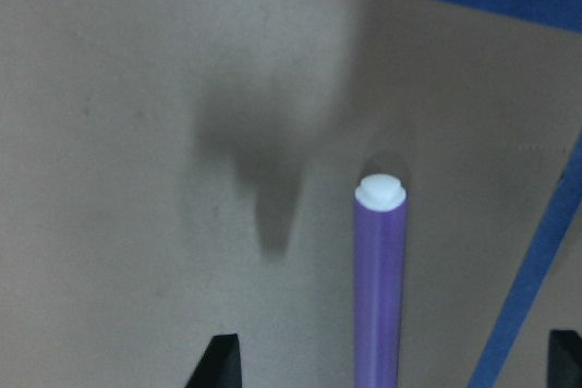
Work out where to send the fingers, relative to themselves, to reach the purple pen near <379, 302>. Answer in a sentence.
My fingers reach the purple pen near <379, 302> once I move 0.003 meters to the left, 0.010 meters up and 0.009 meters forward.
